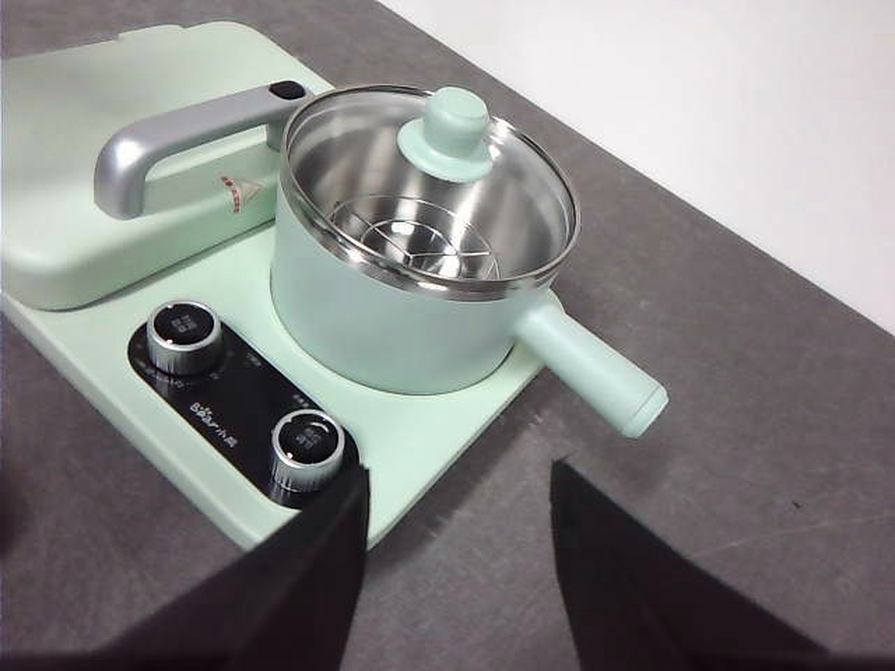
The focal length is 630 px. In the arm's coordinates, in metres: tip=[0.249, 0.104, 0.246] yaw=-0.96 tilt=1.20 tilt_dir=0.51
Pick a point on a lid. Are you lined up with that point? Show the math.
Lid: at (449, 155)
Spot straight below the gripper: below the picture
Gap right in the picture: about 0.005 m
Gap up in the picture: about 0.210 m
Picture right, in the arm's axes = (cos(yaw), sin(yaw)) = (cos(-0.96), sin(-0.96)) = (0.574, -0.819)
Picture up, in the arm's axes = (-sin(yaw), cos(yaw)) = (0.819, 0.574)
Move = gap right * picture right + gap up * picture up = 0.005 * (0.574, -0.819) + 0.210 * (0.819, 0.574) = (0.175, 0.116) m
Goal = tip + move = (0.249, 0.104) + (0.175, 0.116) = (0.424, 0.220) m
Length of the move = sqrt(0.175^2 + 0.116^2) = 0.210 m
Lined up (within 0.02 m)? 0.210 >= 0.02, so no
